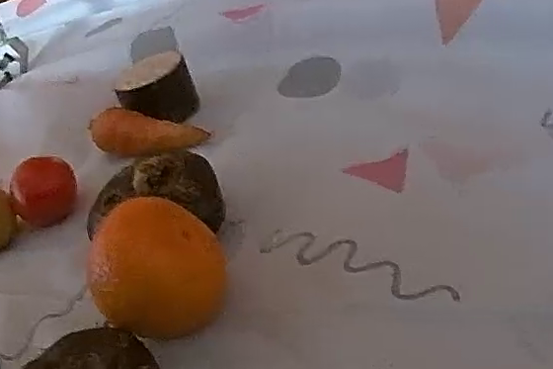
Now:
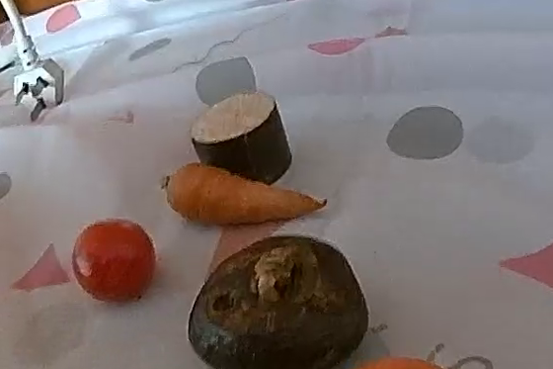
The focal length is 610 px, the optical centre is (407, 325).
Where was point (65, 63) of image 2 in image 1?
[31, 42]
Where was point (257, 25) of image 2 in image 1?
[192, 1]
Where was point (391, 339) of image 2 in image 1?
[246, 229]
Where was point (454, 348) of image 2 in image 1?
[289, 229]
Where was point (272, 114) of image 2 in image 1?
[178, 65]
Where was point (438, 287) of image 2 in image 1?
[289, 188]
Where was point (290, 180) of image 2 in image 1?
[195, 120]
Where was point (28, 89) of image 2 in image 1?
out of view
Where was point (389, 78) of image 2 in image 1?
[286, 36]
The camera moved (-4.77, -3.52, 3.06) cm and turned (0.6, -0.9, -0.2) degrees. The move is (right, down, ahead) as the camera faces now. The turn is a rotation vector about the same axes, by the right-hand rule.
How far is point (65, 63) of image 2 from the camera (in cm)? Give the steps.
In image 1: (31, 42)
Lens distortion: too large to triangulate
Depth by eye ≈ 36.4 cm
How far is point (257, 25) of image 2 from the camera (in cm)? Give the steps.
In image 1: (192, 1)
Lens distortion: too large to triangulate
Depth by eye ≈ 32.8 cm
